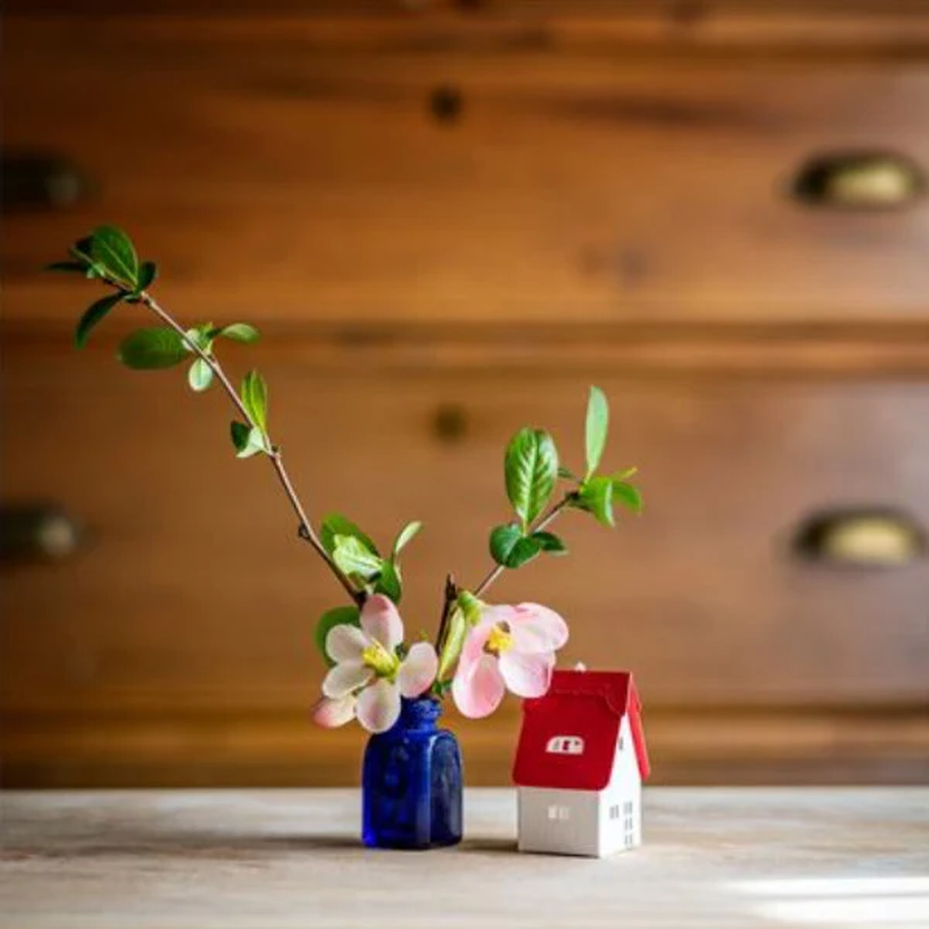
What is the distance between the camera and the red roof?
0.958 metres
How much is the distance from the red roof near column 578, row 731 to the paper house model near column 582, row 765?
0.016 metres
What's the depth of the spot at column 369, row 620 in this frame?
0.956 metres
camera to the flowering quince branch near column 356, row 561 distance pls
0.972 metres
